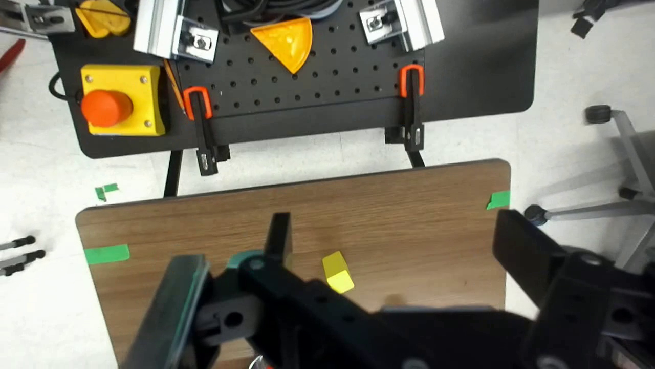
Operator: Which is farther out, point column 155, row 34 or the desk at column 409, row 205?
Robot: the desk at column 409, row 205
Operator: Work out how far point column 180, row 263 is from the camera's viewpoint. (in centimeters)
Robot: 11.2 centimeters
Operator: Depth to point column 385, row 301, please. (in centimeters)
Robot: 60.0 centimeters
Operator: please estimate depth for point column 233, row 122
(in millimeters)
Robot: 485 millimeters
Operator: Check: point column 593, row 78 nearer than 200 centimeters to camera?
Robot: yes
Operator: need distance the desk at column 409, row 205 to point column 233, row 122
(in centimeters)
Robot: 28.2 centimeters
